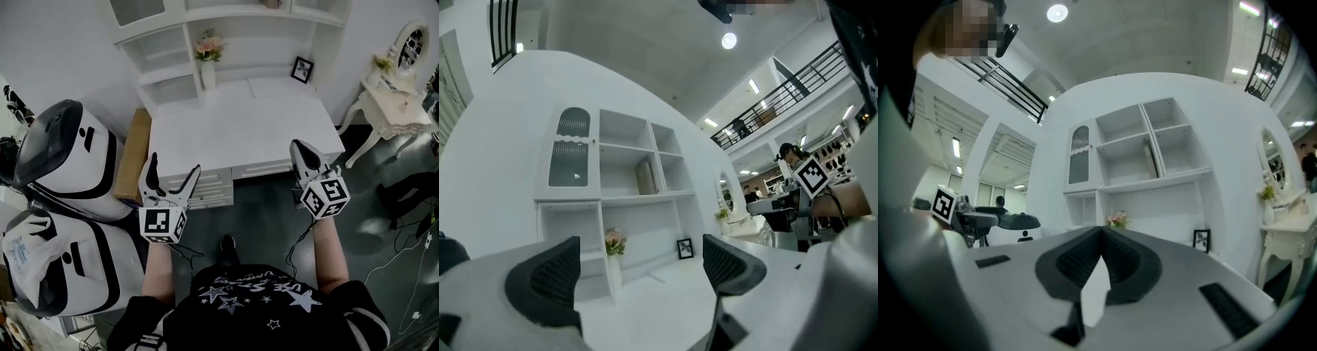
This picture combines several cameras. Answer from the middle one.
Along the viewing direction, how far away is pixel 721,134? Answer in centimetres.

Looking through the camera, pixel 721,134 is about 497.9 centimetres away.

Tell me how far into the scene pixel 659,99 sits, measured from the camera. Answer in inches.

From the lens, pixel 659,99 is about 72.4 inches away.

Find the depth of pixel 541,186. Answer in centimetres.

The distance between the lens and pixel 541,186 is 38.5 centimetres.

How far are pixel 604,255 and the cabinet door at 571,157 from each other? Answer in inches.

The cabinet door at 571,157 lies at a distance from pixel 604,255 of about 19.0 inches.

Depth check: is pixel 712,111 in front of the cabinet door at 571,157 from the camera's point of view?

No

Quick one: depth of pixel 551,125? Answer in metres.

Pixel 551,125 appears at a camera distance of 0.497 metres.

